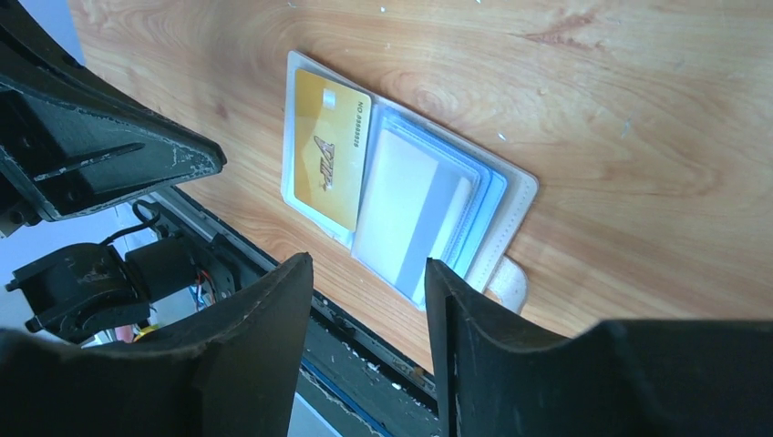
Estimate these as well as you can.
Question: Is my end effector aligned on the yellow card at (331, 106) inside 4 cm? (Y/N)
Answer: Y

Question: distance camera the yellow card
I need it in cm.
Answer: Its depth is about 20.9 cm.

